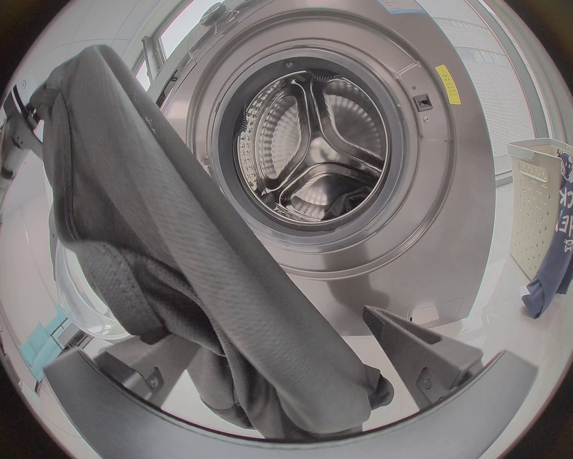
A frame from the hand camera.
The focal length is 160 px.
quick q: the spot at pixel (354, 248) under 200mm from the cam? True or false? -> False.
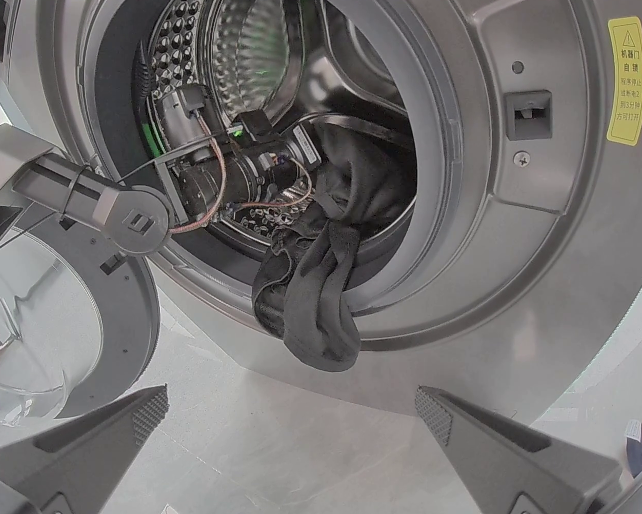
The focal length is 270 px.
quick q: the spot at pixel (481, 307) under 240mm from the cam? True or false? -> True.
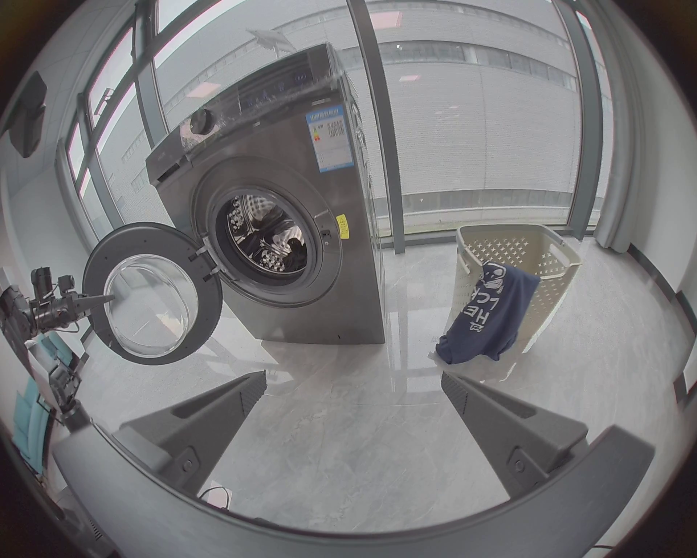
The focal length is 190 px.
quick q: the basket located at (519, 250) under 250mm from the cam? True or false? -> False.
